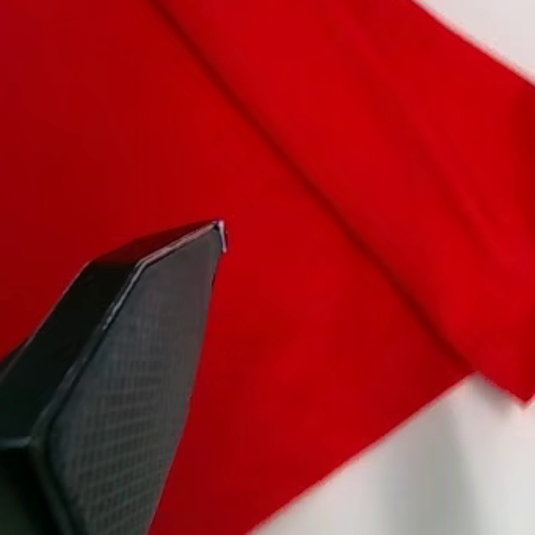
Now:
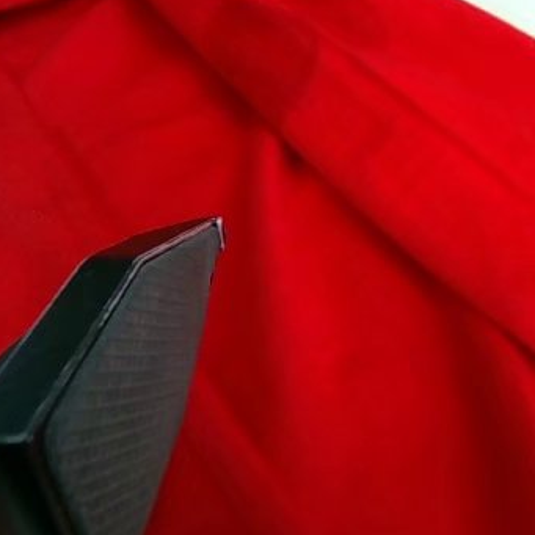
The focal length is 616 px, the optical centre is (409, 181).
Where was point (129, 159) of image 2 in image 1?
out of view
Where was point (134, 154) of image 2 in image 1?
out of view
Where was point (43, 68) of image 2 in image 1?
out of view
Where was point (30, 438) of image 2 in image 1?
on the gripper
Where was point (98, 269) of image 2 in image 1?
on the gripper
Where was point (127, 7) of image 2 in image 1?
out of view
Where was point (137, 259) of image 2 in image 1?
on the gripper
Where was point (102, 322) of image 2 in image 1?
on the gripper
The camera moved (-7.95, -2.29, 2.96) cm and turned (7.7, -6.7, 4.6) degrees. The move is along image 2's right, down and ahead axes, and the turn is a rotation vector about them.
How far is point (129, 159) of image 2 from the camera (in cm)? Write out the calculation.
Match in image 1: out of view, so can't triangulate
Depth by eye ≈ 18.7 cm
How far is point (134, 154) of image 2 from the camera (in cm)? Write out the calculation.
Match in image 1: out of view, so can't triangulate
Depth by eye ≈ 18.8 cm
